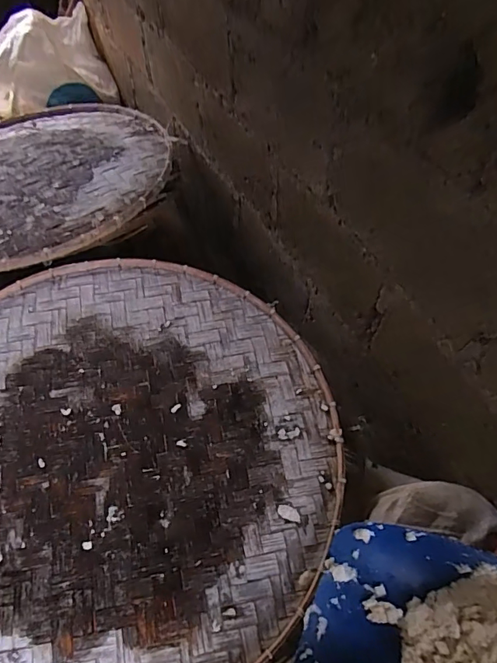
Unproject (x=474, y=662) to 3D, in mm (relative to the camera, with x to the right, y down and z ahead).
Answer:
(257, 380, 507)

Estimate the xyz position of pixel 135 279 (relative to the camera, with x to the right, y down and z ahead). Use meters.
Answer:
(-0.215, -0.093, 0.835)

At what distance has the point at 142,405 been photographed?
0.70 metres

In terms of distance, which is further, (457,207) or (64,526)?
(64,526)

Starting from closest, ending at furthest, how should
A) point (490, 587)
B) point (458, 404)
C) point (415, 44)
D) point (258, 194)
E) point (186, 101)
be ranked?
point (415, 44) < point (490, 587) < point (458, 404) < point (258, 194) < point (186, 101)

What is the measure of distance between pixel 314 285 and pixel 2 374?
1.960ft

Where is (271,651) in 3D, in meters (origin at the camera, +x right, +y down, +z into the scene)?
(0.029, 0.411, 0.539)

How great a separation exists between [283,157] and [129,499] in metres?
0.62

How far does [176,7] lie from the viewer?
952 mm

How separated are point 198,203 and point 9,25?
0.68 m

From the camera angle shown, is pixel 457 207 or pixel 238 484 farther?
pixel 238 484

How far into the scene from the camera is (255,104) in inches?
32.73

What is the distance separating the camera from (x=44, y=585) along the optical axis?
548 millimetres

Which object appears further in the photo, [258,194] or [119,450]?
[258,194]

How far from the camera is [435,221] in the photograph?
0.57 meters

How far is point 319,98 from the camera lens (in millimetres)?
668

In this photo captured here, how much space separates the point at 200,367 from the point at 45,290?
33.1 centimetres

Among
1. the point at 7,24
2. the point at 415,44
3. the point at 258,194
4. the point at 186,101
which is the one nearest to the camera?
the point at 415,44

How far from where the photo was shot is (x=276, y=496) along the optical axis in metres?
0.64

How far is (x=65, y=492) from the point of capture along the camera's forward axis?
2.011 ft

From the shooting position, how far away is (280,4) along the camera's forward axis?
2.190 feet

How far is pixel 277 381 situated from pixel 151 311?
10.26 inches

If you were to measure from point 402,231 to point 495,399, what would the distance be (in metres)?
0.24
